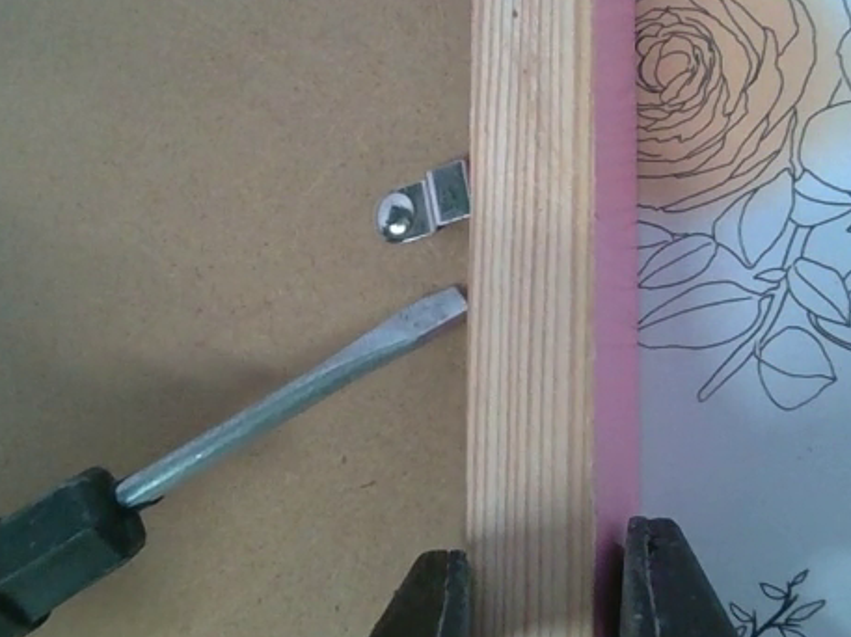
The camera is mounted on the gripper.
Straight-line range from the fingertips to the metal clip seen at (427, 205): 49mm.
